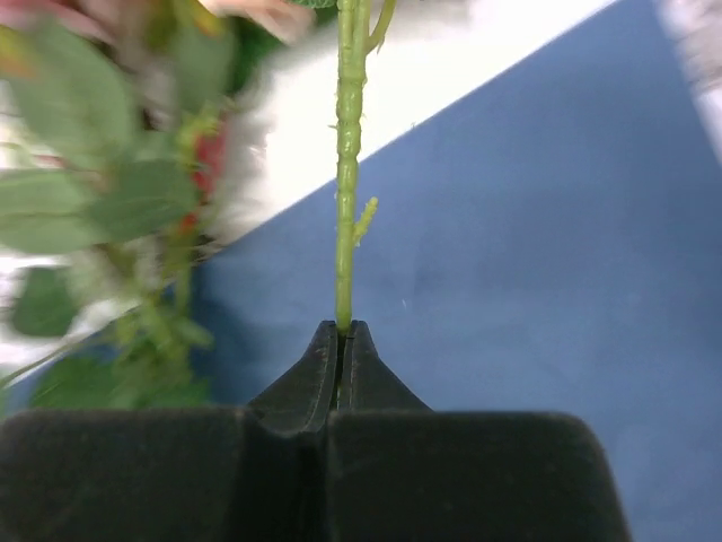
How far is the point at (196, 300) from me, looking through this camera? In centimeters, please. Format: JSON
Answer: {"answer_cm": 20.1}
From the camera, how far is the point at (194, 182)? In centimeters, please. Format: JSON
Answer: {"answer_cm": 14.8}
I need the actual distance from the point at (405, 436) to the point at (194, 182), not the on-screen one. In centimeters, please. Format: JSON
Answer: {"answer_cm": 13.7}
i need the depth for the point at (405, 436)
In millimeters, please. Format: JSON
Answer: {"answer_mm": 32}
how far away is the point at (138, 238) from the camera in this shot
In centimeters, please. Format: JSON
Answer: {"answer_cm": 15.8}
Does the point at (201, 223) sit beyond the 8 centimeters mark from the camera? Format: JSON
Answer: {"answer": true}
